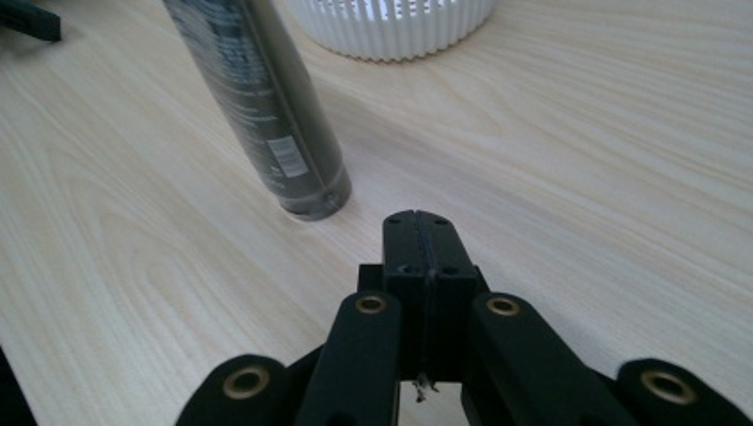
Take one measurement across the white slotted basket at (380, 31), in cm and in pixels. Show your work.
Physical size ≈ 10.7 cm
Opposite edges: (304, 30), (473, 30)
Size in the image = 473 − 304 = 169 px
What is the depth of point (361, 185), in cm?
19.6
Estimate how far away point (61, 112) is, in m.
0.268
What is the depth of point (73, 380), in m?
0.167
